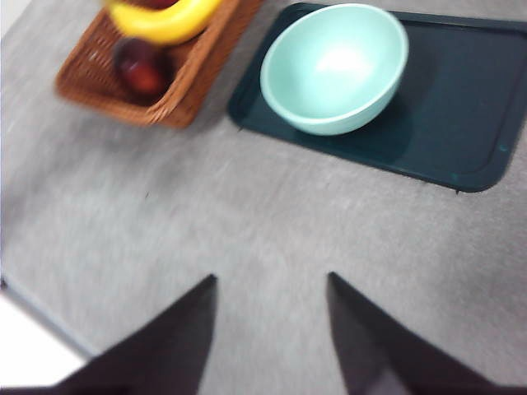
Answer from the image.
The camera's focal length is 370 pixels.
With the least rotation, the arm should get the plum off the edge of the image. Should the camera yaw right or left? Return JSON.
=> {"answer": "right"}
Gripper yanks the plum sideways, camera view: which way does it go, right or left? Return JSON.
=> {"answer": "right"}
